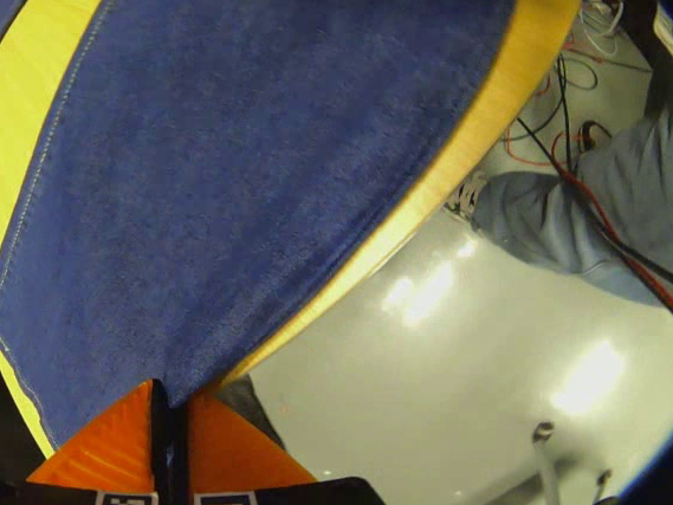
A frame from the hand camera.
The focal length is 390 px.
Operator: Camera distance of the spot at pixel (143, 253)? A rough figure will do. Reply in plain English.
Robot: Looks like 14 centimetres.
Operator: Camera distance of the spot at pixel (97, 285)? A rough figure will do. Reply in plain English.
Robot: Looks like 15 centimetres.
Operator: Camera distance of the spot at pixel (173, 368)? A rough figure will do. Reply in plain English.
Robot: Looks like 13 centimetres.
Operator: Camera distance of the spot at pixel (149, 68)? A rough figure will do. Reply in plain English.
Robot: Looks like 14 centimetres.
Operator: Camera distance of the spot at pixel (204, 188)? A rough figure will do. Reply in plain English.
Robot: Looks like 13 centimetres.
